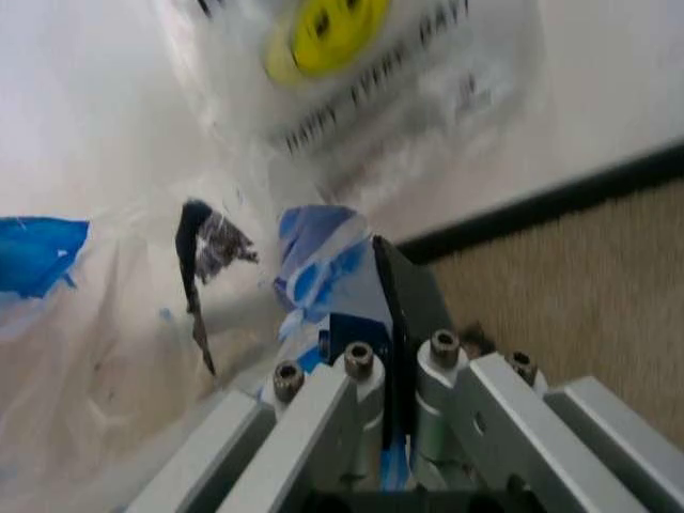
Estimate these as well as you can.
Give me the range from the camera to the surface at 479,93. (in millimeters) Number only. 363
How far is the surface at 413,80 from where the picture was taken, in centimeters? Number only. 36.7
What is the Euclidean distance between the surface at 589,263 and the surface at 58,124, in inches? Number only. 30.9
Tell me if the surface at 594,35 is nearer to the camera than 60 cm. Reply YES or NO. YES
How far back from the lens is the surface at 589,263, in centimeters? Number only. 47.3
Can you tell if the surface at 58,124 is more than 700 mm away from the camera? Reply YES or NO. NO
